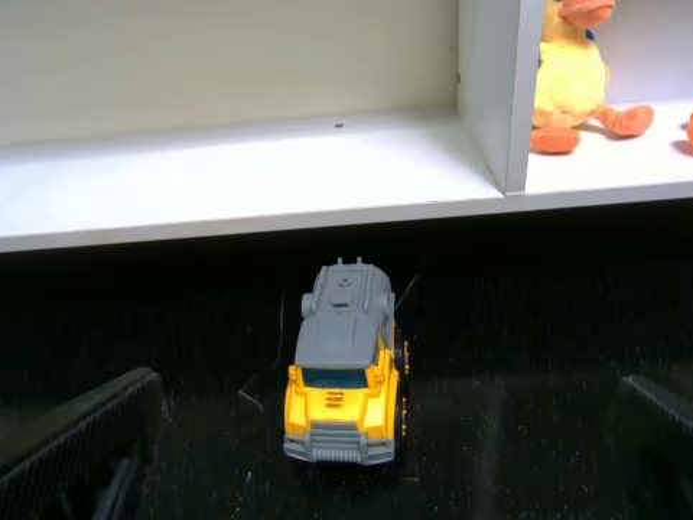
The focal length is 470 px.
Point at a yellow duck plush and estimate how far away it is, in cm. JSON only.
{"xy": [572, 80], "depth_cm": 33.2}
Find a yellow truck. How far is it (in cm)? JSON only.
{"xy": [347, 373], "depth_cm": 22.5}
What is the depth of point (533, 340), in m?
0.318
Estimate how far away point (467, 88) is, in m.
0.382
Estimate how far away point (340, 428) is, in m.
0.222
